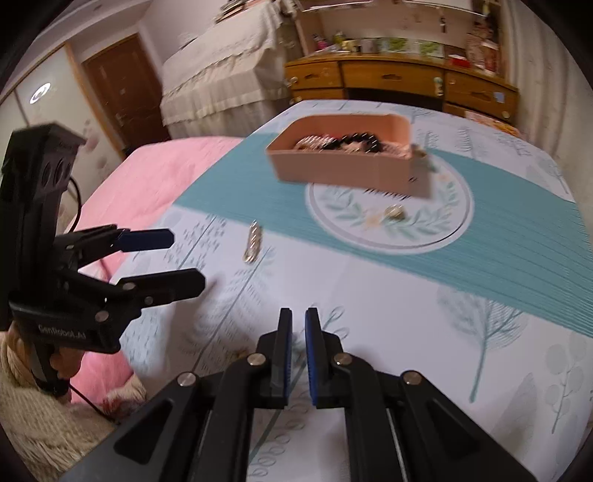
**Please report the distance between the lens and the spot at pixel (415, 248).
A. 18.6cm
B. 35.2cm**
A

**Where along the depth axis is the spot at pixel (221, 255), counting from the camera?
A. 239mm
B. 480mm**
A

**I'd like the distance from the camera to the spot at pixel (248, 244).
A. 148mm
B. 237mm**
B

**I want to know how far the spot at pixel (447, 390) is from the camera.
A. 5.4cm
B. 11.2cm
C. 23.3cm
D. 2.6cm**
B

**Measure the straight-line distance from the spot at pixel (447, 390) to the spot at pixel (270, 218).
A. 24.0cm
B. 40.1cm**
A

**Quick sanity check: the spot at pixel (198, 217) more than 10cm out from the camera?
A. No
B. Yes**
B

